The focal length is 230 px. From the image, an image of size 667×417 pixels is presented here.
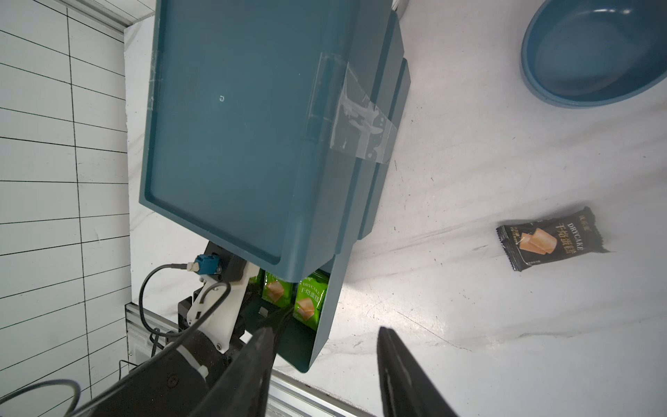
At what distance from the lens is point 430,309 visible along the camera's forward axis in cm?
35.3

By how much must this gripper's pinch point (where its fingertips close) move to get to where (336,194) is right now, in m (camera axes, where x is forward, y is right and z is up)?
(0.077, 0.008, 0.060)

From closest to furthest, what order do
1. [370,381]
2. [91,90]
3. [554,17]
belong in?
[554,17], [370,381], [91,90]

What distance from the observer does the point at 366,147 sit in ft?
0.68

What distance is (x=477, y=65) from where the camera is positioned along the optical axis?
0.33 metres

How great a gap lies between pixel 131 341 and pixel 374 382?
707 mm

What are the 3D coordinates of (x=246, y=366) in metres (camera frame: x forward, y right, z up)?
(0.072, -0.024, -0.045)

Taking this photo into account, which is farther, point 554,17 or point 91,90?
point 91,90

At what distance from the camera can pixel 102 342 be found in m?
0.61

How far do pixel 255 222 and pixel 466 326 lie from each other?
0.33m

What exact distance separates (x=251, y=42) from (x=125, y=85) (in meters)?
0.70

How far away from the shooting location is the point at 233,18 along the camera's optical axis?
16.8cm

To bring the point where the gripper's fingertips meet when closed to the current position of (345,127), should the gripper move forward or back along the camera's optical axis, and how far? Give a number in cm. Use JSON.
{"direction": "forward", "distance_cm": 5.9}

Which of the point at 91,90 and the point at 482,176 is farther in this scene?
the point at 91,90

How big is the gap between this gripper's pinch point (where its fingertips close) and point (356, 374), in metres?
0.38

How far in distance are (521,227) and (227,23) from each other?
1.222 feet

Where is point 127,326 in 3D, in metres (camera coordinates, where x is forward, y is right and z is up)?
(0.672, -0.570, -0.318)

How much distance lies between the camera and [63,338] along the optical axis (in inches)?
21.67

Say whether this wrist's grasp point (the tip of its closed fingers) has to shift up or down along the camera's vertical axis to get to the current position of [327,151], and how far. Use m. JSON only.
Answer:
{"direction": "up", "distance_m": 0.083}

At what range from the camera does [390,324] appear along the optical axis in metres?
0.38

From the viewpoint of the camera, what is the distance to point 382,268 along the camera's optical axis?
38.7 centimetres

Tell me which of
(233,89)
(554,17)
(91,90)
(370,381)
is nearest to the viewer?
(233,89)

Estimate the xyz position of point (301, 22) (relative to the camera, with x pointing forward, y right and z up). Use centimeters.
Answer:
(14.3, -1.5, 10.7)

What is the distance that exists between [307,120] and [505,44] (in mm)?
350

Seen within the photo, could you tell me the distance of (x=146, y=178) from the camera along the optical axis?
8.49 inches

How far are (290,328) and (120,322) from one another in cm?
62.6
